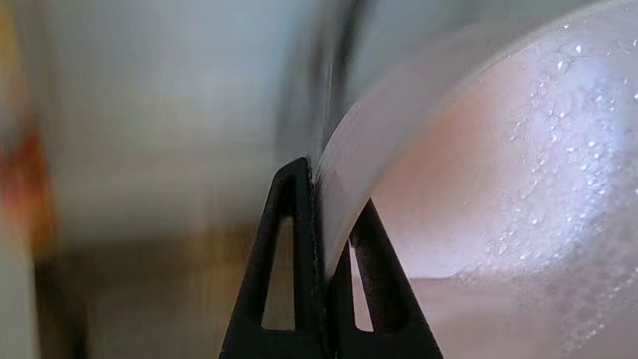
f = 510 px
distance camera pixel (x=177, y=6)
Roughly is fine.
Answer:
about 42 centimeters
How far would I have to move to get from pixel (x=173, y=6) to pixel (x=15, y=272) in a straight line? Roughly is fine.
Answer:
about 25 centimeters
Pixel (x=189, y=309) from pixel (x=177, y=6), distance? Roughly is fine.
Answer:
about 34 centimeters
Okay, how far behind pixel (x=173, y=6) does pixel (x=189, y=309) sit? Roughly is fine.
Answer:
about 16 centimeters
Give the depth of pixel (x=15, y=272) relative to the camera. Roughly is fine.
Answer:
about 36 centimeters
